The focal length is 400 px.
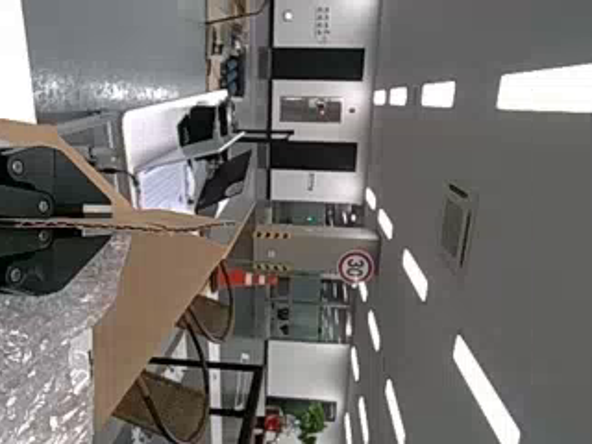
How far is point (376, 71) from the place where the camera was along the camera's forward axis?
372.51 inches

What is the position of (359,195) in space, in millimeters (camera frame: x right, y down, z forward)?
(1652, -709, 10666)

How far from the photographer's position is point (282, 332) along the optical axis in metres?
12.36

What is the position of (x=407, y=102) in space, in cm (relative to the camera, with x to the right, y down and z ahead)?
(173.5, -187.2, 635.6)

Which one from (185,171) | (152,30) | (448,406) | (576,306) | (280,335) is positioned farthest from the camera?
(280,335)

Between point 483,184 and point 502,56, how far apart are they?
107.0 cm

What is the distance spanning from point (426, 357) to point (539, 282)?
259.1 cm

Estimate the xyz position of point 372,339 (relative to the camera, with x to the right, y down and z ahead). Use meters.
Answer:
(1.562, 2.425, 8.364)

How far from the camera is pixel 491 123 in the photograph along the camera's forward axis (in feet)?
11.69

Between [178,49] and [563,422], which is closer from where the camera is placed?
[563,422]

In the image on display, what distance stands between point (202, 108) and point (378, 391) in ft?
24.29

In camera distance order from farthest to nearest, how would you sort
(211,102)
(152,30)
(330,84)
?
(330,84) > (152,30) > (211,102)

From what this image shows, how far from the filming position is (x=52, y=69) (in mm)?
1843

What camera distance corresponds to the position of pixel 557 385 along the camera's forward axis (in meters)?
2.51

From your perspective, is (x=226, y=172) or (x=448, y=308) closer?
(x=226, y=172)

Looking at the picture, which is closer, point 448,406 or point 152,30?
point 152,30

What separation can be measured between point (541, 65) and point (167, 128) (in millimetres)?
2737

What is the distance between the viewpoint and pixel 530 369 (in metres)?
2.81

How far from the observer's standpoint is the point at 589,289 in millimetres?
2292

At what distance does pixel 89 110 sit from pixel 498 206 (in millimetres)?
3102

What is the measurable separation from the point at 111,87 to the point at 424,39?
15.307 feet

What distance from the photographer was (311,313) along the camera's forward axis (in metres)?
12.29

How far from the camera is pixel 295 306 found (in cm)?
1231.2
